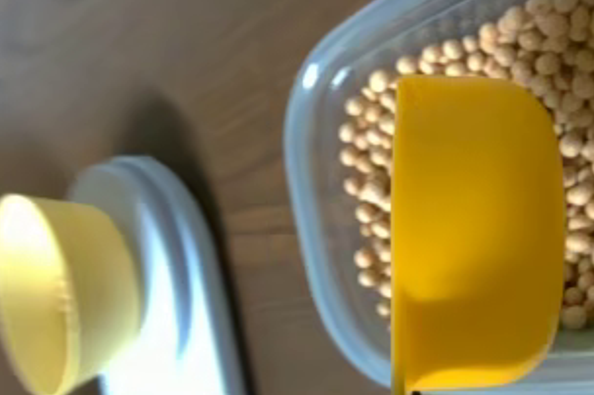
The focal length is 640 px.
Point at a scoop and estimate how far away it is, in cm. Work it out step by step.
Pixel: (479, 176)
Endpoints: (477, 79), (477, 388)
Span in pixels = 388 - 79 = 309 px
Physical span ≈ 5.5 cm
Distance = focal length · physical span / span in pixels = 640 · 5.5 / 309 = 11.4 cm
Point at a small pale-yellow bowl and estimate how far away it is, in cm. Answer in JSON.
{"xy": [32, 282], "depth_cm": 40.8}
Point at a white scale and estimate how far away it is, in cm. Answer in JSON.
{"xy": [170, 386], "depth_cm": 38.9}
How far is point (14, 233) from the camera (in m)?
0.39
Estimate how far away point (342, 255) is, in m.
0.22
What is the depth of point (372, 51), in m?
0.20
